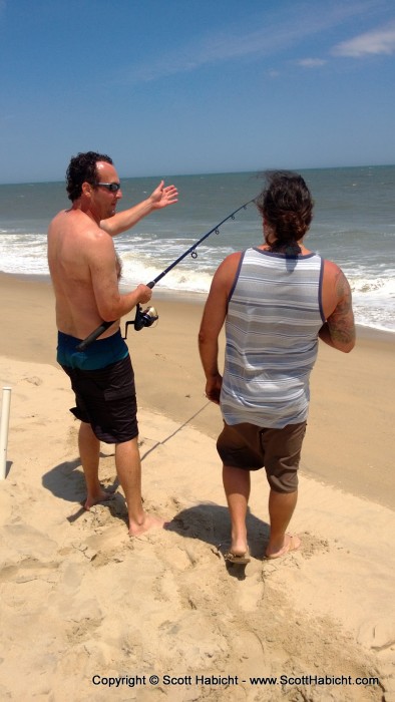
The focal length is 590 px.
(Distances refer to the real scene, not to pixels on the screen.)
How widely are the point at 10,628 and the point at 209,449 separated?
1930 mm

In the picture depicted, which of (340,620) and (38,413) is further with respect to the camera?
(38,413)

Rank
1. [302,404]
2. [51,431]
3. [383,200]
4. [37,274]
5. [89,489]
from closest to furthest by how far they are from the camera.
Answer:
[302,404] → [89,489] → [51,431] → [37,274] → [383,200]

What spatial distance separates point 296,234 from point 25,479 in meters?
2.17

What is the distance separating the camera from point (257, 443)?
2439mm

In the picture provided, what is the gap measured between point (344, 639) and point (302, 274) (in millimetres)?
1383

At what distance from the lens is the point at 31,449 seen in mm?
3736

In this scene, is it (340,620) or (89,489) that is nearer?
(340,620)

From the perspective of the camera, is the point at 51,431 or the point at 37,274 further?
the point at 37,274

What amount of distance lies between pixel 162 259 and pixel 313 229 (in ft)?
21.6

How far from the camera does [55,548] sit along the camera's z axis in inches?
108

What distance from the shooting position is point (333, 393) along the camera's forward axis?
509 cm

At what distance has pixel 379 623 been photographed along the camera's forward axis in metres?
2.30

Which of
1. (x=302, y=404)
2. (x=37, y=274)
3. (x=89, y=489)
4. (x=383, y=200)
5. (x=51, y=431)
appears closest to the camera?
(x=302, y=404)

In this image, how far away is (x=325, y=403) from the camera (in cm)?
488

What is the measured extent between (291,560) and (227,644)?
0.59m

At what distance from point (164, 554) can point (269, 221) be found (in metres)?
1.57

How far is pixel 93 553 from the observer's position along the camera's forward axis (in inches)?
106

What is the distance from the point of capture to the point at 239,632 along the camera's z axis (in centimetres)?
224

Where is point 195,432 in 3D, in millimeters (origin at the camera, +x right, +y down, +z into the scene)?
(-11, 592, 4258)

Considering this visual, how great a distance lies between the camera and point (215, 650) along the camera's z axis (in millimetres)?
2146

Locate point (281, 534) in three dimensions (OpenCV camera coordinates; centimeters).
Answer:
(37, 82, 262)

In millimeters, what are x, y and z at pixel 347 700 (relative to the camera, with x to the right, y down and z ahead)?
(507, 1182, 1989)
